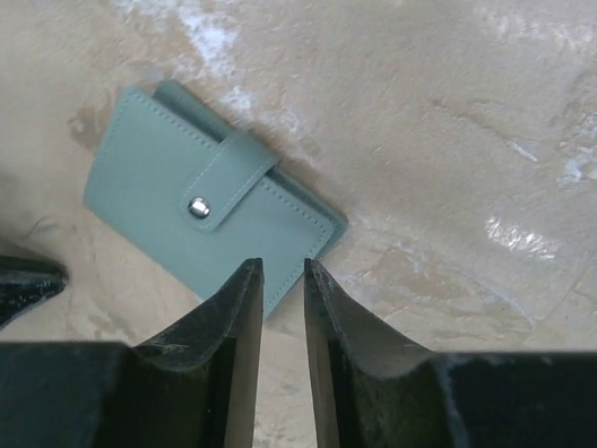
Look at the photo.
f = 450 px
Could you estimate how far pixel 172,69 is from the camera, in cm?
Approximately 19.0 cm.

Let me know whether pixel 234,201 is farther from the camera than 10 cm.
Yes.

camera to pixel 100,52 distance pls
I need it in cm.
Depth: 19.6 cm.

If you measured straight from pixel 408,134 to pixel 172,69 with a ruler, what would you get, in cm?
Looks like 10.4 cm.

